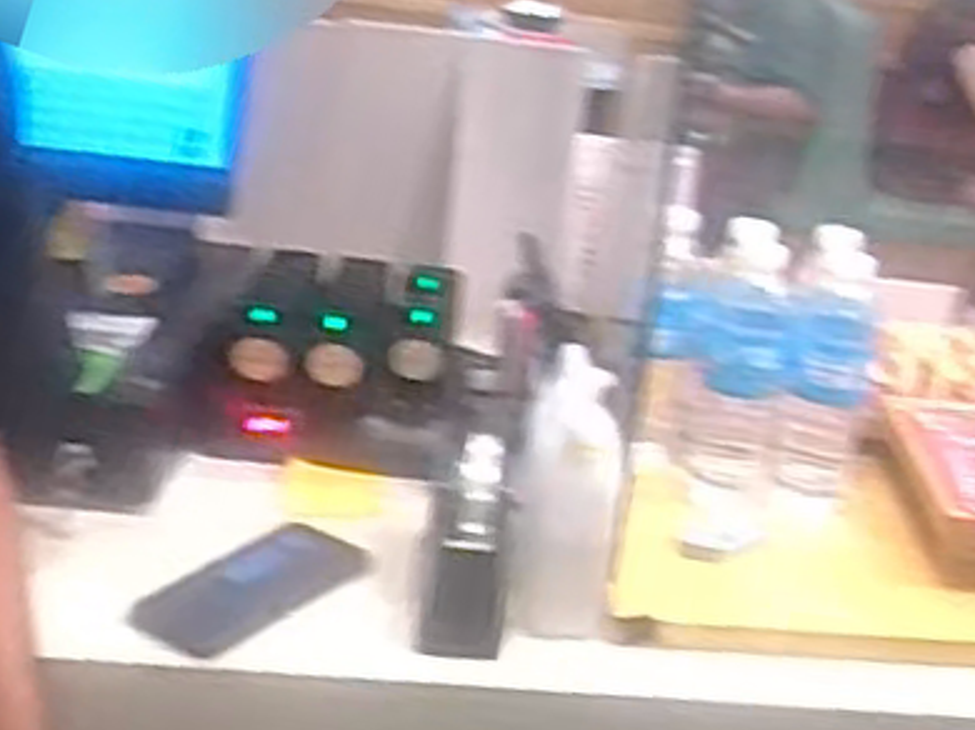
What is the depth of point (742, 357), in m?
1.16
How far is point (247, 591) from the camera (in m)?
1.04
